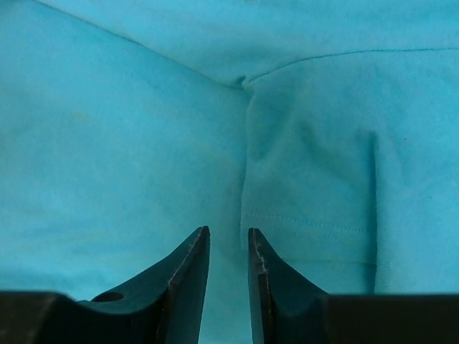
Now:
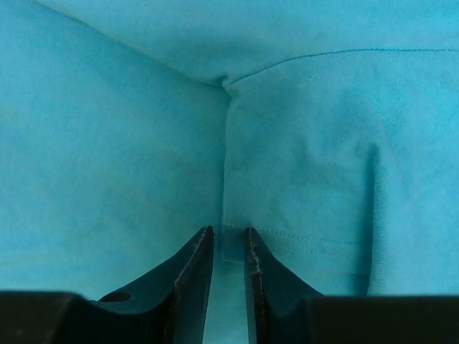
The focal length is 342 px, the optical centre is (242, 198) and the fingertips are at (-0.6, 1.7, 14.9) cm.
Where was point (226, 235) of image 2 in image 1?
[244, 222]
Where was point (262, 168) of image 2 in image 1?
[277, 158]
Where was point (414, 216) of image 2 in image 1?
[421, 206]
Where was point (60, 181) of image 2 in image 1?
[115, 171]
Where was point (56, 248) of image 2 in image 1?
[109, 228]
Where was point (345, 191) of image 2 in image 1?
[350, 178]
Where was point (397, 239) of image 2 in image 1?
[402, 226]
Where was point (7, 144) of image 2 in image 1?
[78, 140]
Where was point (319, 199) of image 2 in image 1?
[327, 185]
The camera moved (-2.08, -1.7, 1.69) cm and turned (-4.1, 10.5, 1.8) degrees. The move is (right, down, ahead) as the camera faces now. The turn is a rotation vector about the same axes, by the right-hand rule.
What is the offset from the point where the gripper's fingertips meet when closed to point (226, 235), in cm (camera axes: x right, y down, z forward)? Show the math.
Same point in image 1: (244, 222)
Lens distortion: small
Without the rotation = (244, 222) rotated by (4.1, -10.5, -1.8) degrees = (181, 199)
Shift in x = 181 − 226 = -45 px
Pixels from centre = 181 − 242 = -61 px
Depth = (focal length × move right − pixels from centre × move ahead) / shift = (342 × (-2.08) − (-61) × 1.69) / (-45) = (-711.36 − (-103.09)) / (-45) = -608.27 / (-45) = 13.5 cm
Right of the camera = (x − centre x) × depth / focal length = (226 − 242) × 13.5 / 342 = -0.6 cm
Down from the camera = (y − centre y) × depth / focal length = (235 − 198) × 13.5 / 342 = 1.5 cm
From the fingertips = (right, down, depth) − fingertips = (-0.6, 1.5, 13.5) − (-0.6, 1.7, 14.9) = (0.0, -0.2, -1.4) cm
Would closing now pinch that exact spot? maybe
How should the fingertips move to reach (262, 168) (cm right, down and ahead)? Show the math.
Same point in image 1: (277, 158)
Lens distortion: small
Without the rotation = (277, 158) rotated by (4.1, -10.5, -1.8) degrees = (212, 133)
Shift in x = 212 − 262 = -50 px
Pixels from centre = 212 − 242 = -30 px
Depth = (focal length × move right − pixels from centre × move ahead) / shift = (342 × (-2.08) − (-30) × 1.69) / (-50) = (-711.36 − (-50.7)) / (-50) = -660.66 / (-50) = 13.2 cm
Right of the camera = (x − centre x) × depth / focal length = (262 − 242) × 13.2 / 342 = 0.8 cm
Down from the camera = (y − centre y) × depth / focal length = (168 − 198) × 13.2 / 342 = -1.2 cm
From the fingertips = (right, down, depth) − fingertips = (0.8, -1.2, 13.2) − (-0.6, 1.7, 14.9) = (1.4, -2.9, -1.7) cm
Would closing now pinch that exact spot? no
